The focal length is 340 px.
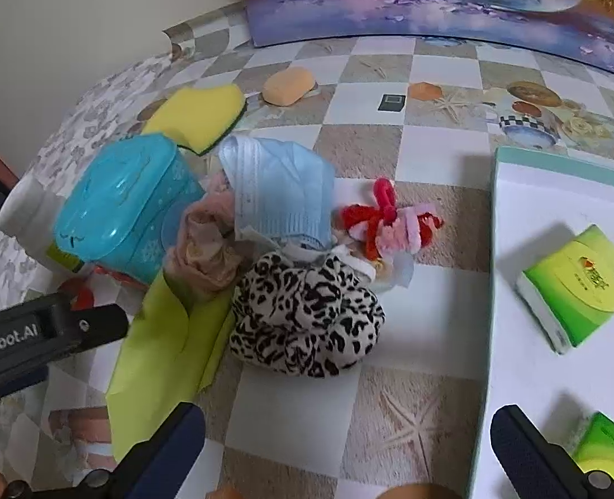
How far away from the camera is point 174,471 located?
0.076 meters

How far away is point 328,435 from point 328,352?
44 mm

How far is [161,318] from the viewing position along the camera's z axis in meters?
0.196

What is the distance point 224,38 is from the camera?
43.8 centimetres

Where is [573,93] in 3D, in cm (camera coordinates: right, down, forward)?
(24.4, -16.5, 23.1)

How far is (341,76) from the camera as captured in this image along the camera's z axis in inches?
12.14

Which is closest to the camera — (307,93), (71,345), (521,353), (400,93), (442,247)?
(71,345)

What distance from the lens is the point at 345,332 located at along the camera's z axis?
0.155m

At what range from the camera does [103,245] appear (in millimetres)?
154

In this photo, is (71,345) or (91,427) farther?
(91,427)

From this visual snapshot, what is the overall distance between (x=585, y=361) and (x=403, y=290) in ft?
0.366

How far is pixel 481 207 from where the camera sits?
19.6cm

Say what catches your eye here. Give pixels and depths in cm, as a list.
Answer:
- blue mask (277, 195): 19.4 cm
- white tray (543, 381): 13.3 cm

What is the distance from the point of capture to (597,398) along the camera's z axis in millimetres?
117

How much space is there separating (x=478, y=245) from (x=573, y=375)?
0.093 m

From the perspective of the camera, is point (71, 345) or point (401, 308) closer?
point (71, 345)

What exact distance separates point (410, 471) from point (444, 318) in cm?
8.2

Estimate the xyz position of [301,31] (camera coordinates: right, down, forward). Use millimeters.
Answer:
(-15, -275, 368)
